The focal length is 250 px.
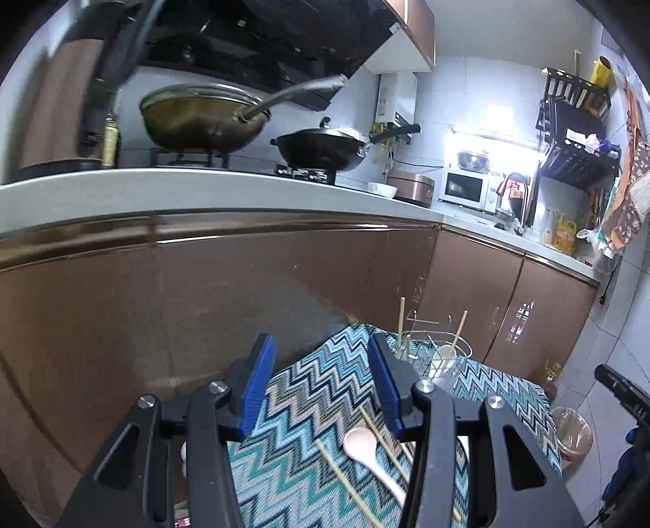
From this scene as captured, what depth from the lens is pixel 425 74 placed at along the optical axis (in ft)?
4.466

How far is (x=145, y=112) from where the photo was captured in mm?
343

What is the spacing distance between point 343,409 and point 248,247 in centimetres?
30.0

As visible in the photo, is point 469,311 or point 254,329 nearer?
point 254,329

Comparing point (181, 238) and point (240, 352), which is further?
point (240, 352)

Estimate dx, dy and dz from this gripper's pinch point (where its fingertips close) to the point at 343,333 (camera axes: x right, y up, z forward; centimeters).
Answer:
(5.6, -11.3, 47.7)

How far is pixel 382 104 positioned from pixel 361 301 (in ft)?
4.289

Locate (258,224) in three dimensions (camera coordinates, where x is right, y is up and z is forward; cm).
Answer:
(-8.5, 6.7, 33.1)

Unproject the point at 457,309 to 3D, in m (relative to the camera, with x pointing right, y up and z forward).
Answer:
(0.667, -0.175, 1.089)

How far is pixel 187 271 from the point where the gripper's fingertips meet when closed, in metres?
0.217

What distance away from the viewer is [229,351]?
36.2 cm

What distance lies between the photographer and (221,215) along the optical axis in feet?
0.924

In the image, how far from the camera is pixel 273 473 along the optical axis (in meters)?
0.240

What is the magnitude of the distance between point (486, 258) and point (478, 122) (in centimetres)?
108.0

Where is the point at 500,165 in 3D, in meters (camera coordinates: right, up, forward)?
(1.191, 0.722, 1.229)

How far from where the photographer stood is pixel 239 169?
0.860 meters

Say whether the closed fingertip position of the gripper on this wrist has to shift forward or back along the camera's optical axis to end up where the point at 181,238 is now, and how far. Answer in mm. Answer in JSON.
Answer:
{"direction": "forward", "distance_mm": 122}

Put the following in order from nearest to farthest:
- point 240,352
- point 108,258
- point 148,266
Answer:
1. point 108,258
2. point 148,266
3. point 240,352

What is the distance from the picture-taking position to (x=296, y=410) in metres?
0.358

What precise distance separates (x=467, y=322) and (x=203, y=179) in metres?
1.226

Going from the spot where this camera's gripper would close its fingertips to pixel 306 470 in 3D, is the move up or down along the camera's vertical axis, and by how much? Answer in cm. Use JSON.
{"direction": "down", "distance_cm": 22.4}

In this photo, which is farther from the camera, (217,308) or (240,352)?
(240,352)

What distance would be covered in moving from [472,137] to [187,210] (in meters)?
1.822

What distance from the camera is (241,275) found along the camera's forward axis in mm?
337

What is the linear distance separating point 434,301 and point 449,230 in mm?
358

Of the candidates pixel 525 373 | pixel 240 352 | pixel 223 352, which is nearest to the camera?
pixel 223 352

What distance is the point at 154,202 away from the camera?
0.209 metres
